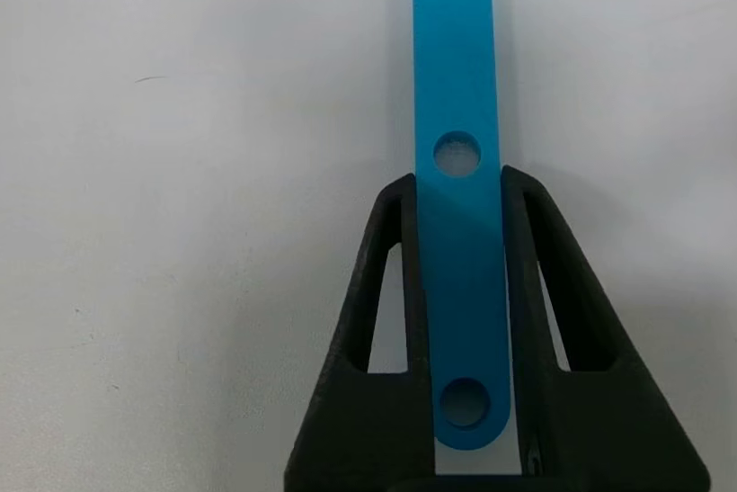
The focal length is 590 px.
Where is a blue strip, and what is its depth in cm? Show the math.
Pixel: (457, 66)
Edges: (417, 183), (499, 179)
Size in pixels = √((499 - 417)² + (183 - 179)²) = 82 px
Real size ≈ 1.8 cm
Depth = focal length · real size / size in pixels = 590 · 1.8 / 82 = 13.0 cm
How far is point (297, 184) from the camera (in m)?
0.135
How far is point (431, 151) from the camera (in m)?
0.127
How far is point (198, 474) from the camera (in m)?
0.122
